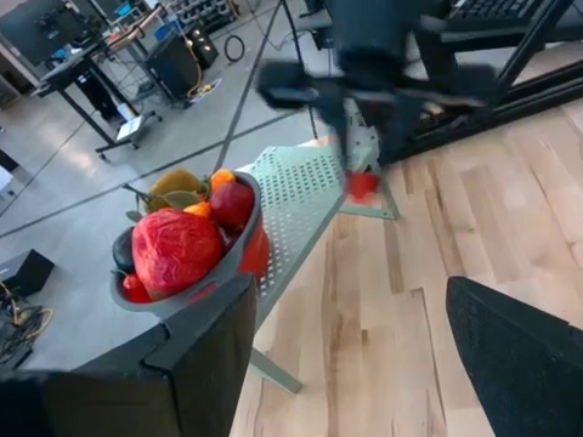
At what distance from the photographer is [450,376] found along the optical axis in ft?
1.345

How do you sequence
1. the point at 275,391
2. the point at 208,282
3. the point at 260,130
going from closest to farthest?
the point at 208,282
the point at 275,391
the point at 260,130

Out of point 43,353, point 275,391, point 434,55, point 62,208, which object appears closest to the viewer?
point 275,391

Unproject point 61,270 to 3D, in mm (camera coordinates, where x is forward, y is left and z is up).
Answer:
(3152, 1783, -402)

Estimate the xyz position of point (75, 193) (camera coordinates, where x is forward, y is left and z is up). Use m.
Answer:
(4.203, 2.225, 0.257)

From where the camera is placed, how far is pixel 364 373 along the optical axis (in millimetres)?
462

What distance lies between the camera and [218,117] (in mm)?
3807

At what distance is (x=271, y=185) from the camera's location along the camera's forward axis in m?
0.593

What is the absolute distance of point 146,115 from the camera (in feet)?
14.926

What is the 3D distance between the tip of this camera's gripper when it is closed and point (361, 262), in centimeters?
48.5

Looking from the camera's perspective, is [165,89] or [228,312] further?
[165,89]

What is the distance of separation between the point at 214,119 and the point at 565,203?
141.84 inches

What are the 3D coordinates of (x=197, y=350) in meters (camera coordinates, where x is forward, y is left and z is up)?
(0.068, 0.016, -0.022)

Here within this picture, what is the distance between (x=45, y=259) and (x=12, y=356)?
0.892 metres

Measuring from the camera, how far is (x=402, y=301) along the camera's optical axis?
0.503 m

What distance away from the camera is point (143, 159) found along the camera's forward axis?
155.60 inches

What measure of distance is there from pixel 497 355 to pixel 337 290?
497 mm

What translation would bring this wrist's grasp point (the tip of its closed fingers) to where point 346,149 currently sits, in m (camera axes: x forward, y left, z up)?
(0.206, -0.027, 0.075)

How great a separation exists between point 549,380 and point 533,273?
446mm

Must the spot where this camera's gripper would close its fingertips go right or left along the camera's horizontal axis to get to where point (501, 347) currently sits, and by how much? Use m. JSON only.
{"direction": "right", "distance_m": 0.026}

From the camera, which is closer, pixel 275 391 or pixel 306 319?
pixel 275 391

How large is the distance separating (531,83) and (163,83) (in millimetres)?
4365

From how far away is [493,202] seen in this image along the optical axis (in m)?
0.536

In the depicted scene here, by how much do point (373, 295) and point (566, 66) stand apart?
1.648 ft

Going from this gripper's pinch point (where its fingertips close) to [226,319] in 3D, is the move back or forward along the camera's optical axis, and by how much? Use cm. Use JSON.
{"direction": "back", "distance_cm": 2.7}

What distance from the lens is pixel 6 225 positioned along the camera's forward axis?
454.8 centimetres

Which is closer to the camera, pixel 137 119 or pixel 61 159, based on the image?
pixel 137 119
